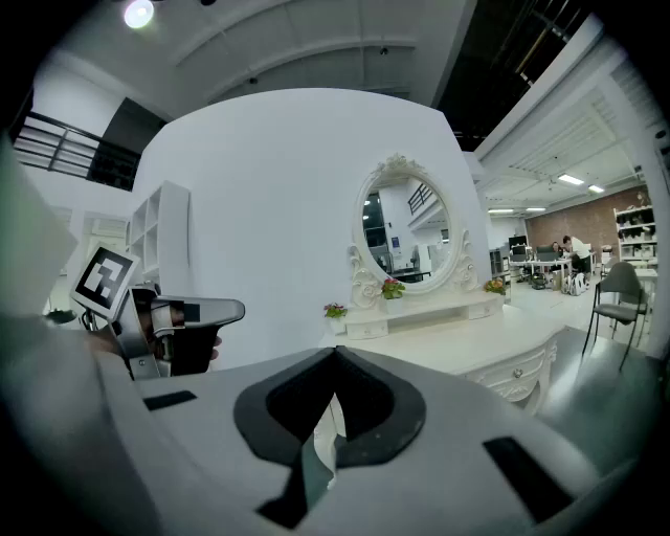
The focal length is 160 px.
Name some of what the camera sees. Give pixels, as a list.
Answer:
- drawer knob [516,374]

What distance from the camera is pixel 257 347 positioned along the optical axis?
2.747 feet

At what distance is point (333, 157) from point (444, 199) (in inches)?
24.60

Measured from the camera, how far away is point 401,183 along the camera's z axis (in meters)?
0.73

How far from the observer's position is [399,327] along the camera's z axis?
66.7 cm

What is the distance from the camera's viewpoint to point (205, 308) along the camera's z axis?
0.14 meters

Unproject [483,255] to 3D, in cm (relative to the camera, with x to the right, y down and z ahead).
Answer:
(75.5, -6.2, 64.0)

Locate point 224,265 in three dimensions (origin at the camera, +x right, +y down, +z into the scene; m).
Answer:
(-0.703, -0.016, 0.878)

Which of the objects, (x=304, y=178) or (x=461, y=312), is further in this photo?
(x=304, y=178)

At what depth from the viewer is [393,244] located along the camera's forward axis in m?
0.74

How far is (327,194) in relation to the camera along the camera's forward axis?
773mm

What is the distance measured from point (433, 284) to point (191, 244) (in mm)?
1592

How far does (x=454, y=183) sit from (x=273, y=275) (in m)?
1.09

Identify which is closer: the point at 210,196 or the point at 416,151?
the point at 416,151

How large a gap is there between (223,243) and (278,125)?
2.877 feet

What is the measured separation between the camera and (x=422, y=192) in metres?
0.72

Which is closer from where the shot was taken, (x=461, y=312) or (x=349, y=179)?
(x=461, y=312)

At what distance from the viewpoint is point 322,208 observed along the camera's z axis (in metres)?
0.78
